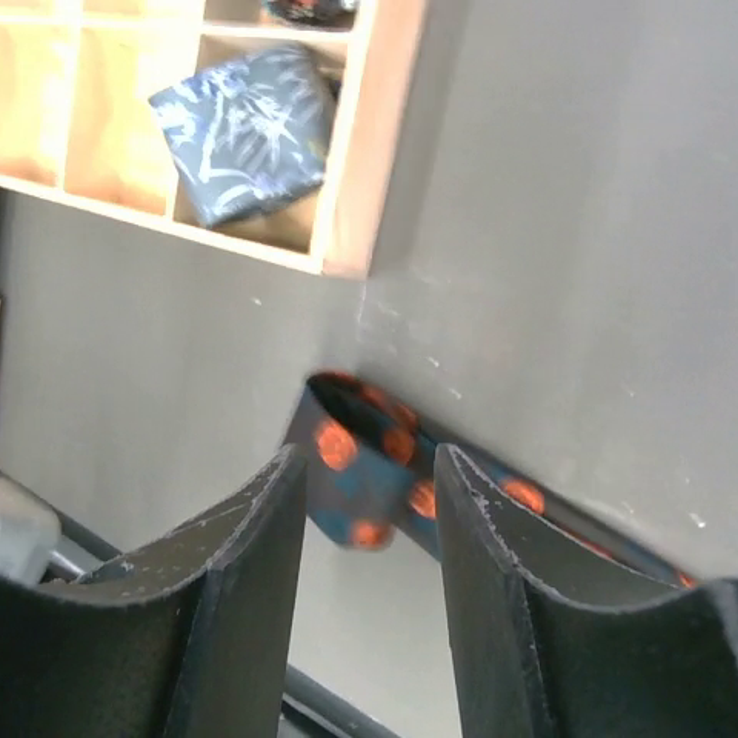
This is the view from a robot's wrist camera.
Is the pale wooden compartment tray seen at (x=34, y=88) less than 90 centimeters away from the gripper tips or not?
Yes.
